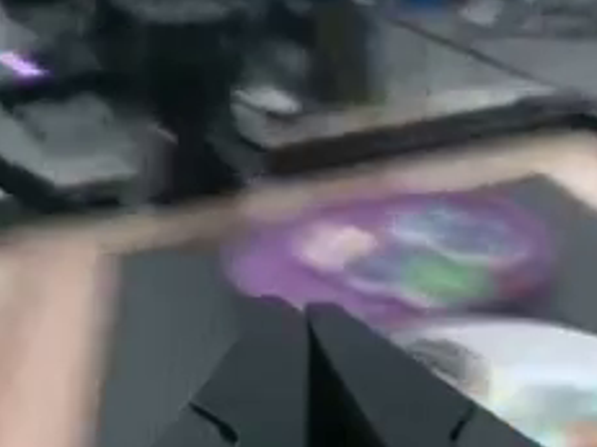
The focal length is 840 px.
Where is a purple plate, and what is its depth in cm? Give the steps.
Pixel: (407, 257)
Edges: (235, 284), (547, 236)
Apparent size = sqrt((547 - 235)^2 + (284 - 236)^2) = 316 px
True size: about 20.0 cm
Distance = focal length * true size / apparent size = 840 * 20.0 / 316 = 53.2 cm
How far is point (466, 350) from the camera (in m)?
0.43
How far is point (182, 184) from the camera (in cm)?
76.2
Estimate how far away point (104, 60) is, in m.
0.57
